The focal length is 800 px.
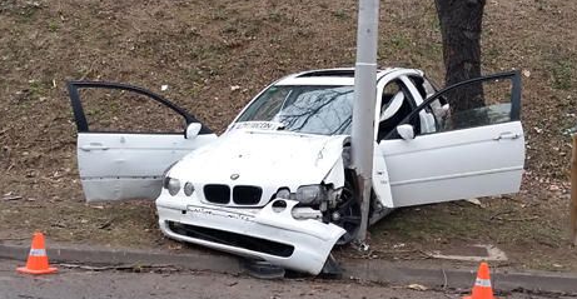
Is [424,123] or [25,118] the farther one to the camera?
[25,118]

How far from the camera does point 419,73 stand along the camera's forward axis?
31.1 ft

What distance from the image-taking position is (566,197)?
10.3 meters

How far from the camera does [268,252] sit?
696 cm

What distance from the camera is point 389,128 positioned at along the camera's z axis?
8371 mm

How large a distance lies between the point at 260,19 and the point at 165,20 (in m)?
1.61

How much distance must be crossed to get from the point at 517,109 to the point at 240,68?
6393 mm

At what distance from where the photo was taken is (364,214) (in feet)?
24.8

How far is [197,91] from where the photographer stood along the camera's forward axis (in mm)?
12477

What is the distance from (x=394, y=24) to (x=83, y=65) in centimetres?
542

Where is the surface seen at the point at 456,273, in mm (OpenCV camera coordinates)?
(1488, 1102, 7021)

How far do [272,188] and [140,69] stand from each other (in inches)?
259

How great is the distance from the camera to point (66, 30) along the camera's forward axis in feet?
44.0

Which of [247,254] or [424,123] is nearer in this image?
[247,254]

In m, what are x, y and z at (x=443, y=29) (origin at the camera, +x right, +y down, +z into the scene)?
(1.96, -1.52, 9.91)

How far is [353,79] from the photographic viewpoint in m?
8.50

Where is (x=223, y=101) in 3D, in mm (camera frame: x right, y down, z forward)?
(-983, -729, 12293)

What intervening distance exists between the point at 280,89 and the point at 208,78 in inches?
165

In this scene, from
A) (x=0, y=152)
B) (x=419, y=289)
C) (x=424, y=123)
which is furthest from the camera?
(x=0, y=152)

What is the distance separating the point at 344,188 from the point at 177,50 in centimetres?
658

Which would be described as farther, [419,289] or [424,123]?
[424,123]

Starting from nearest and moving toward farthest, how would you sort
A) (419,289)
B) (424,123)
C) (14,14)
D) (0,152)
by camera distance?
(419,289) → (424,123) → (0,152) → (14,14)

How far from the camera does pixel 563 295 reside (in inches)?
268
